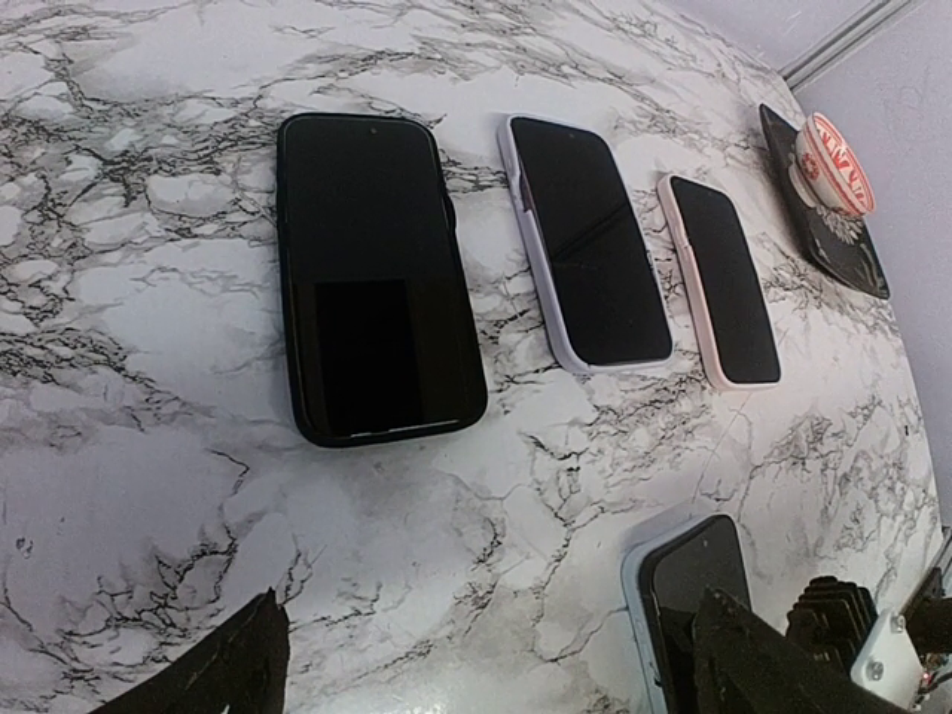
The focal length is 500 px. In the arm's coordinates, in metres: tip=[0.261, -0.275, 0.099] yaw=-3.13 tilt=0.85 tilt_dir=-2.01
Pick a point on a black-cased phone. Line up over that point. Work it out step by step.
Black-cased phone: at (384, 365)
Going straight down, the gripper lands at: (381, 581)
Gap right in the picture ≈ -0.003 m
Gap up in the picture ≈ 0.081 m
Picture right, in the arm's axes = (cos(yaw), sin(yaw)) = (cos(-3.13), sin(-3.13)) = (-1.000, -0.012)
Picture up, in the arm's axes = (-sin(yaw), cos(yaw)) = (0.012, -1.000)
Move = gap right × picture right + gap up × picture up = -0.003 × (-1.000, -0.012) + 0.081 × (0.012, -1.000) = (0.004, -0.081) m
Goal = tip + move = (0.261, -0.275) + (0.004, -0.081) = (0.265, -0.356) m
Length of the move = √(0.004² + (-0.081)²) = 0.081 m
Lined up before the move (within 0.02 m)? 0.081 ≥ 0.02, so no
